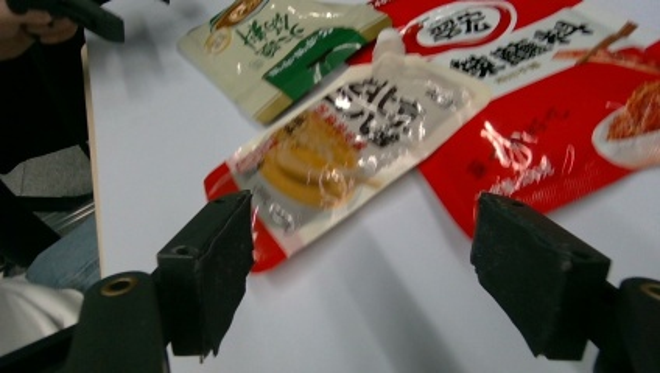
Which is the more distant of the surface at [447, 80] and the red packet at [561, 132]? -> the surface at [447, 80]
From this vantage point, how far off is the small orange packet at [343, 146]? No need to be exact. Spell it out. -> nineteen centimetres
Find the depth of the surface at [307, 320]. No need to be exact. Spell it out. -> sixteen centimetres
